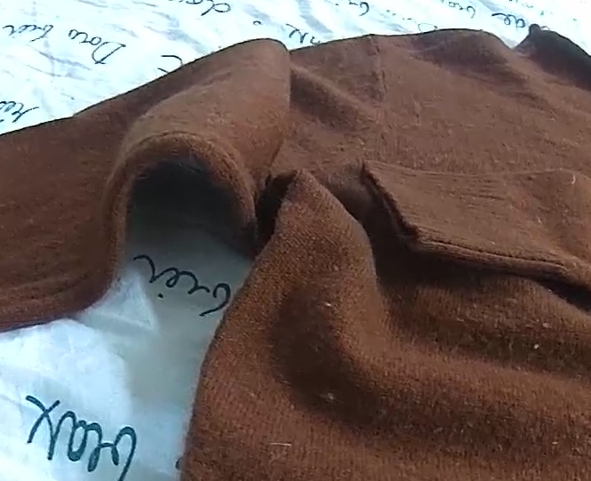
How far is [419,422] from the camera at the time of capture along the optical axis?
0.565 ft

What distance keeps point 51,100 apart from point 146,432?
0.186 meters

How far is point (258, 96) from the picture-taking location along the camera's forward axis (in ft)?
0.751

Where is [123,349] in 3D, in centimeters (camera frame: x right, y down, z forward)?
(-5.0, 3.1, 18.7)

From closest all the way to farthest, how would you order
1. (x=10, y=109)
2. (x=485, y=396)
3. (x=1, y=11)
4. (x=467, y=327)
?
(x=485, y=396), (x=467, y=327), (x=10, y=109), (x=1, y=11)

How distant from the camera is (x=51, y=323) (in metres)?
0.193

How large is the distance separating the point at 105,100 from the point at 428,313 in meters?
0.168

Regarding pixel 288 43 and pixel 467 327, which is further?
pixel 288 43

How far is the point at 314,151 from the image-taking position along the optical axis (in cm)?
26.5

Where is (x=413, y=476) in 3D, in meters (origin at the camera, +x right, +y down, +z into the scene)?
(0.030, 0.058, 0.157)

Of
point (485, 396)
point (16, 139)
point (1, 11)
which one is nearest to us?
point (485, 396)

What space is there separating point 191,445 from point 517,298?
116mm

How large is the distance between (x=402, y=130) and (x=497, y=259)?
0.097 m

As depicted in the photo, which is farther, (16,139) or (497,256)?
(16,139)

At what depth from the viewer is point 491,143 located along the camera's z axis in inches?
11.79

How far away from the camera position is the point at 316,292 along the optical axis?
0.190 m

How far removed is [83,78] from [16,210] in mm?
102

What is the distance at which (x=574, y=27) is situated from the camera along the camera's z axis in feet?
1.535

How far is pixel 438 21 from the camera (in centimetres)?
41.4

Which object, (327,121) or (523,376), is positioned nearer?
(523,376)

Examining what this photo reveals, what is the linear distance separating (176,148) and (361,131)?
12.0 cm

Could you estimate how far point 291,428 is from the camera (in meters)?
0.164

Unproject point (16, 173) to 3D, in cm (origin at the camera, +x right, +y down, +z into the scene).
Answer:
(-10.6, -2.9, 23.9)
